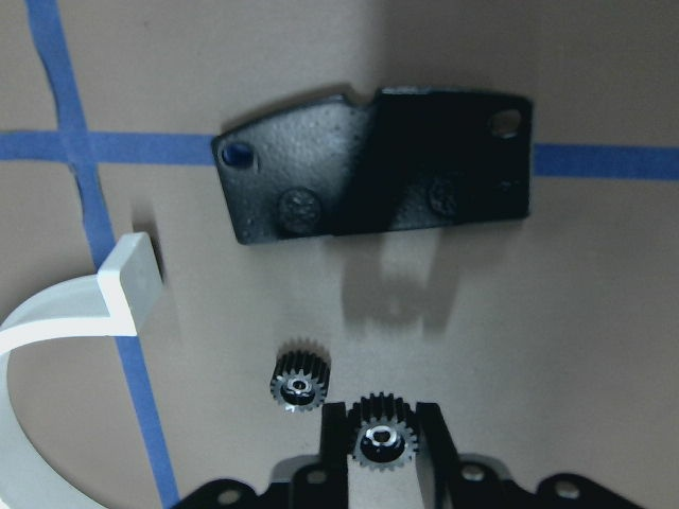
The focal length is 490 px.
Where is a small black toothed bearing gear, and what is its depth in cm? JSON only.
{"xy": [300, 379], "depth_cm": 18.3}
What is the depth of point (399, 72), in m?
0.135
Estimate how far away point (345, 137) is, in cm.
13.8
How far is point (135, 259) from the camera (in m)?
0.158
